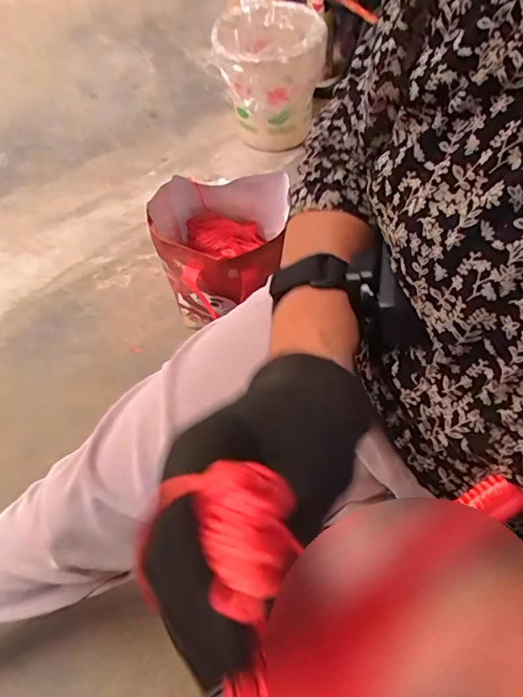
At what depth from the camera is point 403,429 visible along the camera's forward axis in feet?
1.056

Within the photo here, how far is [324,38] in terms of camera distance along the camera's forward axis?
0.908 meters

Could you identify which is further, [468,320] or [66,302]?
[66,302]

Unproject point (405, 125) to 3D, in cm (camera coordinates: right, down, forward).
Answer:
(7.5, -11.6, 26.8)

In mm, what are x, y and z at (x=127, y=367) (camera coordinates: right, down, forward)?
(-237, 33, 911)

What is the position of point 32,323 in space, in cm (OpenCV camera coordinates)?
(-42.5, -4.6, 96.1)

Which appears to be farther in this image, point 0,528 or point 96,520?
point 0,528

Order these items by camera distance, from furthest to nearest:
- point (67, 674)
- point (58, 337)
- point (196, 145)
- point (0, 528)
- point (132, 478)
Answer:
point (196, 145) > point (58, 337) > point (67, 674) > point (0, 528) > point (132, 478)

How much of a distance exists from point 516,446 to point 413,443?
8.0 cm

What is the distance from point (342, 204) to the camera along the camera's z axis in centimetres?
33.0

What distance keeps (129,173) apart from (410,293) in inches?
37.54

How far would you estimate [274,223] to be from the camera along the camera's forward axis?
0.862 meters

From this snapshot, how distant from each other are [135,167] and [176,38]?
0.340 metres

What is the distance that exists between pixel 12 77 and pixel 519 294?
1.440m

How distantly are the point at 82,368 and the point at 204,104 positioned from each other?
63.9 centimetres

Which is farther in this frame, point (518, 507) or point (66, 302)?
point (66, 302)

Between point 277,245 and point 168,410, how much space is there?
33.4cm

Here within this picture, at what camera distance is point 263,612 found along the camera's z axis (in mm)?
152

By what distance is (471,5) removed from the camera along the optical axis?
0.684 ft

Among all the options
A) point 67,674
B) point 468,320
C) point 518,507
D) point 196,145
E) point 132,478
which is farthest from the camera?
point 196,145

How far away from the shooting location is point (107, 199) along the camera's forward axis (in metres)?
1.084

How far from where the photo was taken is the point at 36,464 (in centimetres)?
83.1

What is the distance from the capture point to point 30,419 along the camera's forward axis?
86.5 centimetres
